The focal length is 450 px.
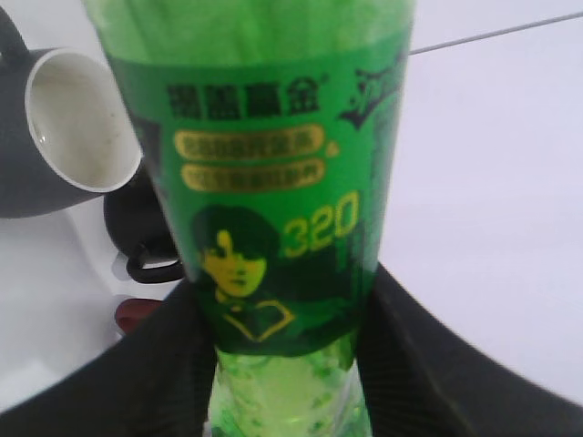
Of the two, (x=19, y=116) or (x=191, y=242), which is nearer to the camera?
(x=191, y=242)

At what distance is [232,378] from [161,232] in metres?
0.269

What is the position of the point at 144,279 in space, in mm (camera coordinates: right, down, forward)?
(-121, 63, 364)

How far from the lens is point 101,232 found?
1.263 feet

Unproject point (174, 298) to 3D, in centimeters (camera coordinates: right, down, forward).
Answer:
(-2.6, 2.1, 9.6)

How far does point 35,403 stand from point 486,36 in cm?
53.8

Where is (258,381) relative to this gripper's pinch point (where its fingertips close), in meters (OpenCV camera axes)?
(-0.007, 0.016, -0.018)

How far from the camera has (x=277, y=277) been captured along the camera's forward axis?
8.2 centimetres

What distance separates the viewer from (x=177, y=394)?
0.255ft

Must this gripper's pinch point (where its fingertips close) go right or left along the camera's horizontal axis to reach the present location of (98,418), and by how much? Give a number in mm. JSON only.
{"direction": "left", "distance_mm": 24}

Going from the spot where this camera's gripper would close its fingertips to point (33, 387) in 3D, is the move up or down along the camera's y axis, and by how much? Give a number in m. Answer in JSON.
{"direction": "down", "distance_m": 0.104}

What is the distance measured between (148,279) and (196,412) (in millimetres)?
288

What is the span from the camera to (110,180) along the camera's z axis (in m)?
0.279

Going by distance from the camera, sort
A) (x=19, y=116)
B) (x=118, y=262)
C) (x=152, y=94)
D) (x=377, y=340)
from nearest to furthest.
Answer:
(x=152, y=94), (x=377, y=340), (x=19, y=116), (x=118, y=262)

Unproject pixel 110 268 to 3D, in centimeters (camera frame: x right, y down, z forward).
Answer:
(-15.7, 5.7, 38.5)

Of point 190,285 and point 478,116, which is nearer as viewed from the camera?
point 190,285

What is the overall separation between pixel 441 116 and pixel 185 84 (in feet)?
1.582

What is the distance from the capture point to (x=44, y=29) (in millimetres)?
366

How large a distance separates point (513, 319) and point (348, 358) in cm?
47.8

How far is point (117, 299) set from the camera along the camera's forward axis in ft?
1.262

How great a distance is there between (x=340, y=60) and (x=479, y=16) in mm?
502

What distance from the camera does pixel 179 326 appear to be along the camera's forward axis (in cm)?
8.6

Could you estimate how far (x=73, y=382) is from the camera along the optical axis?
0.069 metres

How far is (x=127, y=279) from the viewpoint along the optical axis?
0.400 metres

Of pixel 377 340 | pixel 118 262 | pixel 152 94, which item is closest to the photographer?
pixel 152 94

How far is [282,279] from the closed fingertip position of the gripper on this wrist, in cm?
4.1

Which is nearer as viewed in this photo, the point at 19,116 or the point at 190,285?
the point at 190,285
